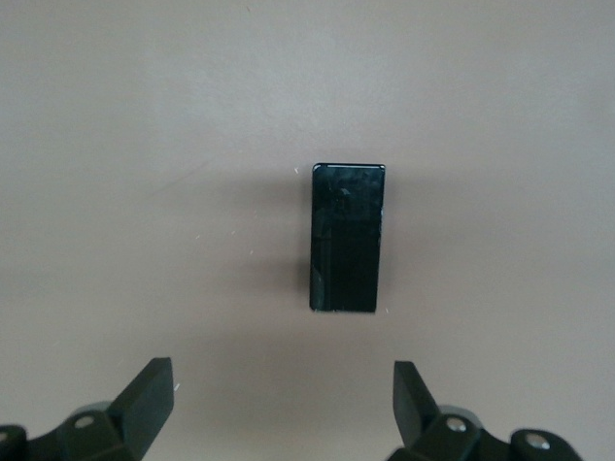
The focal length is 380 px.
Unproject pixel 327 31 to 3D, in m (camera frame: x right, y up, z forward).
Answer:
(0.019, 0.186, 0.350)

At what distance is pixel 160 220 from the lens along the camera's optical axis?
390mm

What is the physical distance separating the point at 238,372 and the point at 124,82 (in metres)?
0.326

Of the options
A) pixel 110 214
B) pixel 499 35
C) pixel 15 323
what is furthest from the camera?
pixel 15 323

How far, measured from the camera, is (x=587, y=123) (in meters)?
0.370

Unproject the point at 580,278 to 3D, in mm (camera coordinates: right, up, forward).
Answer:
(301, -53, 407)

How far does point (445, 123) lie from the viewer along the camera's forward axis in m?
0.370

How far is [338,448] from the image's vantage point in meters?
0.454

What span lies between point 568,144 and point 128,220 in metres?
0.456

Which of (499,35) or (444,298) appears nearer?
(499,35)

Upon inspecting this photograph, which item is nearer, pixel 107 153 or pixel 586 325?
pixel 107 153

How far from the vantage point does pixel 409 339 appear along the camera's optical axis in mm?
422

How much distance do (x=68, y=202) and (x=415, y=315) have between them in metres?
0.387

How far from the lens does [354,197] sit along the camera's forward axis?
0.373 metres

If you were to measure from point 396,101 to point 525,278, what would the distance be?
237 mm

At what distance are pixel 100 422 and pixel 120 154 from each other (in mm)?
323

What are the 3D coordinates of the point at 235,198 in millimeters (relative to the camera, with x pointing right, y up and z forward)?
(-73, 33, 385)

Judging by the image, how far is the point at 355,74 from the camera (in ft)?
1.179

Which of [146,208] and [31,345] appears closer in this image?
[146,208]

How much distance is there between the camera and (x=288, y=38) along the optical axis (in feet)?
1.154

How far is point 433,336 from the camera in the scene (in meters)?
0.421

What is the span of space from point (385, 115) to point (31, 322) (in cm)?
44.0

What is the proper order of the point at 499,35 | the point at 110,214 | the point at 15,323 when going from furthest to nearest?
the point at 15,323
the point at 110,214
the point at 499,35
